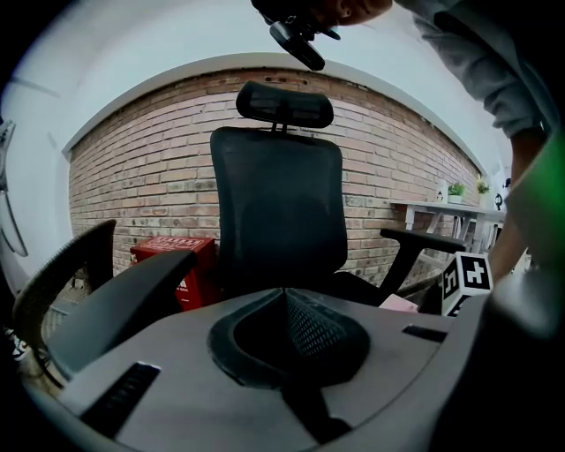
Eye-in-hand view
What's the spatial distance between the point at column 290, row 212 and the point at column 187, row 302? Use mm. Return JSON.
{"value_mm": 613}
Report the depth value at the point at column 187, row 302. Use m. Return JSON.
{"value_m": 0.484}
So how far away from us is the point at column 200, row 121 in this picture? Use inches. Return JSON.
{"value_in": 21.3}
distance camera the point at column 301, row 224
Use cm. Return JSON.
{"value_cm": 44.2}
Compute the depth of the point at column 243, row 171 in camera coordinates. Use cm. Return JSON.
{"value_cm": 40.9}
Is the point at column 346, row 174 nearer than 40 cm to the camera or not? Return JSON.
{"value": false}
